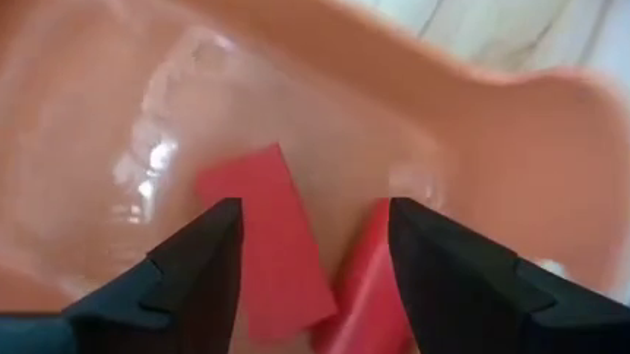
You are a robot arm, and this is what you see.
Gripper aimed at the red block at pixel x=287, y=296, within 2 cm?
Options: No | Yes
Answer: No
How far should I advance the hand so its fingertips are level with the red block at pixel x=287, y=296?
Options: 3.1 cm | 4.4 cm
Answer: 3.1 cm
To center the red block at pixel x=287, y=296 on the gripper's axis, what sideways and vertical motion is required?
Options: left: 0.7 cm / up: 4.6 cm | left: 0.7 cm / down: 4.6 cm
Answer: left: 0.7 cm / down: 4.6 cm
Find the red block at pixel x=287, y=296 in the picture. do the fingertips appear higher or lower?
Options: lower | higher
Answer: higher
